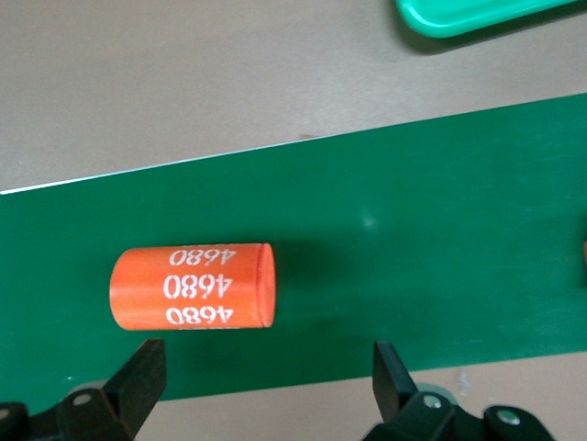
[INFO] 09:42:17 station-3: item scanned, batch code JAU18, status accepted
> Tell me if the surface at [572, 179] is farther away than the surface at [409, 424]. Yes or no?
yes
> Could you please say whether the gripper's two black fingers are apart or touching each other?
The two black fingers are apart.
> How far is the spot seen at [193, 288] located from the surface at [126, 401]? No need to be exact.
Roughly 67 mm.
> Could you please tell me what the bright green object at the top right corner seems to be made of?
It seems to be made of plastic.
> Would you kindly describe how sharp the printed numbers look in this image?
Slightly soft but readable.
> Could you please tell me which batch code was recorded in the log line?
The recorded batch code was JAU18.
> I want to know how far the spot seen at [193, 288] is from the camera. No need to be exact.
Estimated at 177 mm.
